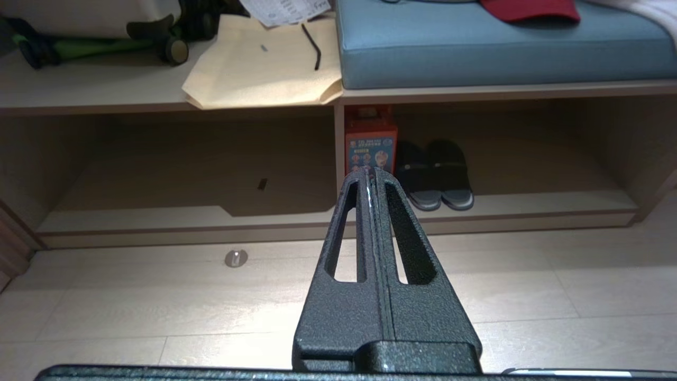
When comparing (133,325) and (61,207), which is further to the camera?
(61,207)

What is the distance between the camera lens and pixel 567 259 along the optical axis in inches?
35.10

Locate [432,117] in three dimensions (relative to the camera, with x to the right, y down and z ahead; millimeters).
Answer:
(328, -271, 1226)

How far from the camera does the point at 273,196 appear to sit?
96.2 centimetres

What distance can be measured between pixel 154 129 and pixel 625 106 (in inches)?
57.24

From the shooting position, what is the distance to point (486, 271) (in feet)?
2.859

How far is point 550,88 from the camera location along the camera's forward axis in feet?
2.189

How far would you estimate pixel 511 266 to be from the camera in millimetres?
878

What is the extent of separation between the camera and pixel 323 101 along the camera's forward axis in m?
0.623

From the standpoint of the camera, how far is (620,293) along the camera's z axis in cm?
81.9

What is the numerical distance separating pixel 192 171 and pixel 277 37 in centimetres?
47.3

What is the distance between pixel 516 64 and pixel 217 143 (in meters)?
0.890

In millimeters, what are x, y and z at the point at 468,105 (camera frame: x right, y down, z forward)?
(456, -312, 1224)

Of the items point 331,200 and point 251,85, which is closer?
point 251,85

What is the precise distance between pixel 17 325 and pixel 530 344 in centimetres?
115.2

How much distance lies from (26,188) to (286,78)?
75.3cm

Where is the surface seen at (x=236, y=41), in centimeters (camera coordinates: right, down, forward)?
(-25.2, -37.0, 83.6)

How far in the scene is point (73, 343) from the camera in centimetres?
74.8

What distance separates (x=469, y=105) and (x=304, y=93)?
805 mm

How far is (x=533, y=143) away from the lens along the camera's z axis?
111.2 cm

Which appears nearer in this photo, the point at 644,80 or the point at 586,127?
the point at 644,80

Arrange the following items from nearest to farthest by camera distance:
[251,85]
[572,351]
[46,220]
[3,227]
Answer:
[251,85]
[572,351]
[3,227]
[46,220]

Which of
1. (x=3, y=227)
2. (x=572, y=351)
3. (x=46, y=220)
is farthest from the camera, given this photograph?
(x=46, y=220)
